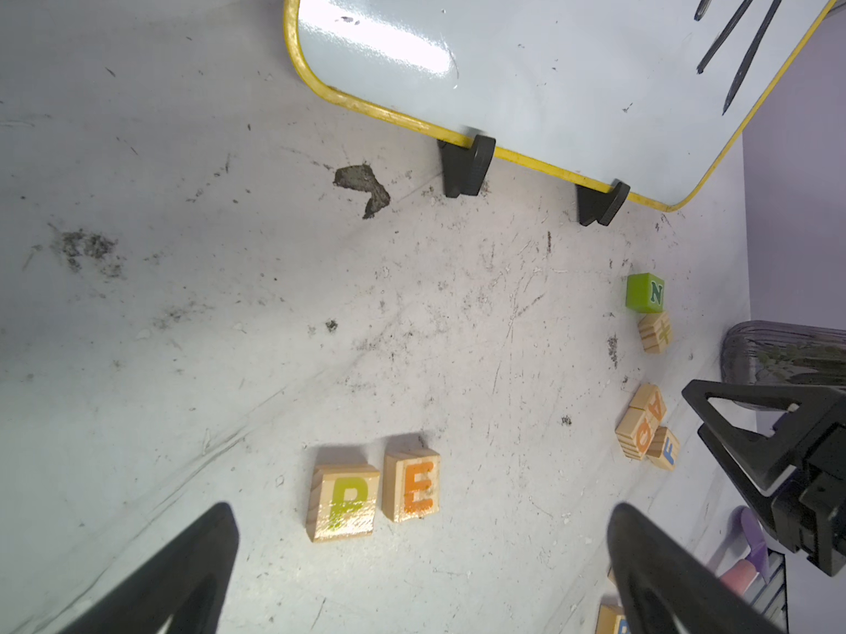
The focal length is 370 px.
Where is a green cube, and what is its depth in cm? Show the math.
Position in the image: (646, 287)
Edge pixels: (645, 273), (645, 313)
Apparent size = 313 − 273 = 40 px
Actual size ≈ 3.4 cm
Distance from the camera = focal length × actual size / apparent size = 370 × 3.4 / 40 = 31.4 cm
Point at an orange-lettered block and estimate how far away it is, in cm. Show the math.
Position in the image: (635, 431)
Edge pixels: (625, 453), (646, 410)
Apparent size = √((646 − 625)² + (453 − 410)²) = 48 px
Actual size ≈ 4.1 cm
Distance from the camera = focal length × actual size / apparent size = 370 × 4.1 / 48 = 31.6 cm
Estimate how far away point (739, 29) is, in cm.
24.3
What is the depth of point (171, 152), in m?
0.156
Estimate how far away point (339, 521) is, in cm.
17.6
